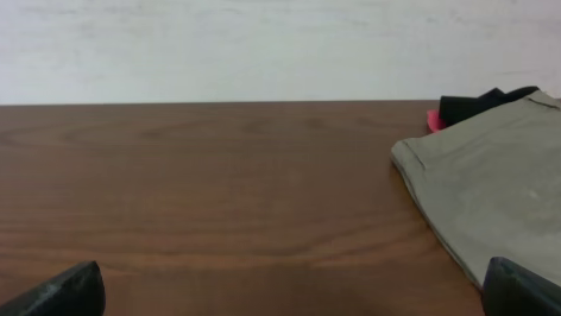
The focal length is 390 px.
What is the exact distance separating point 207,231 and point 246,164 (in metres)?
0.116

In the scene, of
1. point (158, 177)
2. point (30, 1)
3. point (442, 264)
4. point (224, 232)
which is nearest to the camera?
point (442, 264)

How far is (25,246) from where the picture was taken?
1.125ft

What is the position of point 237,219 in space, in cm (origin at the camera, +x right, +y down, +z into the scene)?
(-4.2, 5.9, 37.8)

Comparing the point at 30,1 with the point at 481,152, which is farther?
the point at 30,1

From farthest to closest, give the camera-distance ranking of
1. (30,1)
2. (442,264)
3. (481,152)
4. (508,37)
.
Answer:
1. (508,37)
2. (30,1)
3. (481,152)
4. (442,264)

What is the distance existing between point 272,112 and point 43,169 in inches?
11.95

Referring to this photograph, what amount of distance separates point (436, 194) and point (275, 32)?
12.69 inches

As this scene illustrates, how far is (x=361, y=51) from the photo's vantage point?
57.1 centimetres

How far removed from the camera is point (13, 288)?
30.6cm

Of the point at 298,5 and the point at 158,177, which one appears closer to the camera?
the point at 158,177

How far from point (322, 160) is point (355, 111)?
0.155 meters

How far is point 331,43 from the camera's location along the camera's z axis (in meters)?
0.562

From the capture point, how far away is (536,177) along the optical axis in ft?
1.205

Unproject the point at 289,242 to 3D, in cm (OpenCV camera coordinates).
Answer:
(0.8, 7.7, 35.0)

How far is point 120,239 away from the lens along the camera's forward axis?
1.157 feet

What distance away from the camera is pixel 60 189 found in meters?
0.414

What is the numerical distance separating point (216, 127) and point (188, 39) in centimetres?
13.5

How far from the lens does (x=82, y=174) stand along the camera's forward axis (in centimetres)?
43.8

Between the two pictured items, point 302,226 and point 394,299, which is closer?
point 394,299

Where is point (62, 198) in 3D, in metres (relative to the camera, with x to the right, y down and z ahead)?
(-0.223, 0.042, 0.400)

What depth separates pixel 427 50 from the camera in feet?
1.883

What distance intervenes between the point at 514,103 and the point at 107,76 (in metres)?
0.548
